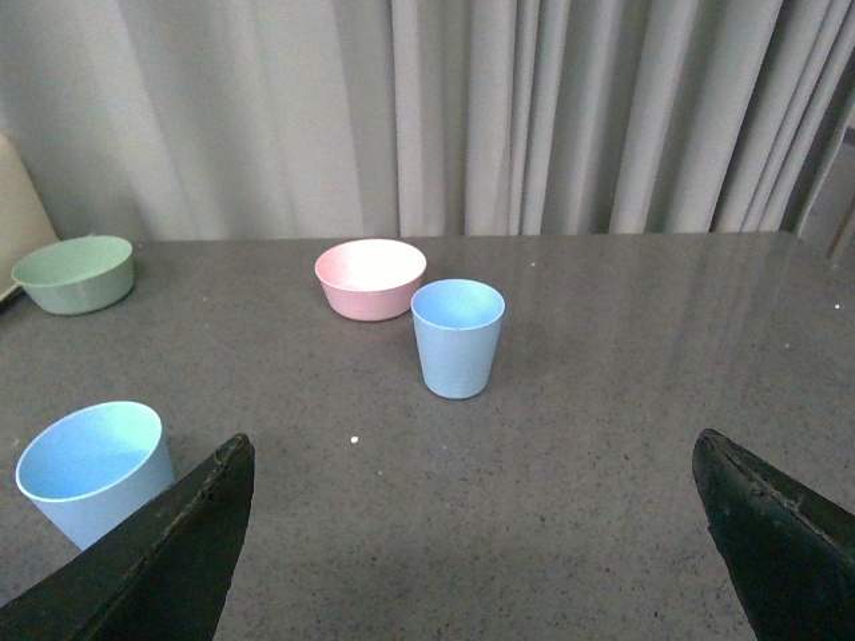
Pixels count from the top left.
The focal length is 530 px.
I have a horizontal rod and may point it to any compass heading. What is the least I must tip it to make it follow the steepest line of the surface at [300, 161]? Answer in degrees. 84°.
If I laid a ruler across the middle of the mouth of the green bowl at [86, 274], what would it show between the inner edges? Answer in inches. 4.4 in.
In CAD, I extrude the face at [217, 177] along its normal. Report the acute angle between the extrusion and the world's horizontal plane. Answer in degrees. 2°.
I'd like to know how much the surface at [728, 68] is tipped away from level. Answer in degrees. 83°.
